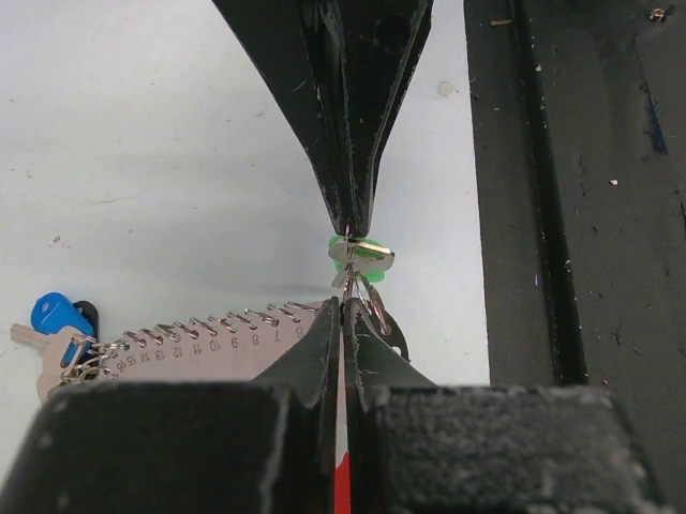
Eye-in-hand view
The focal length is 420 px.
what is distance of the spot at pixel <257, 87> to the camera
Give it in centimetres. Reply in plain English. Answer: The distance from the camera to the spot at pixel <257, 87> is 28.2 centimetres.
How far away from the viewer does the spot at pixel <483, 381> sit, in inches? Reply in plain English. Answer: The range from the camera to the spot at pixel <483, 381> is 7.7 inches.
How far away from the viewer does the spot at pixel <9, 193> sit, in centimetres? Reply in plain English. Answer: From the viewpoint of this photo, the spot at pixel <9, 193> is 26.7 centimetres away.
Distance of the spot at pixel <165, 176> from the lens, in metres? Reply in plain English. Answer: From the lens, the spot at pixel <165, 176> is about 0.260 metres away.
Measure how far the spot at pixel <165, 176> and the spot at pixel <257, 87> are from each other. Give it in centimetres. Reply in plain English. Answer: The spot at pixel <165, 176> and the spot at pixel <257, 87> are 8.6 centimetres apart.
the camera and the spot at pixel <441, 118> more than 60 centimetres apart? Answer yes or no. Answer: No
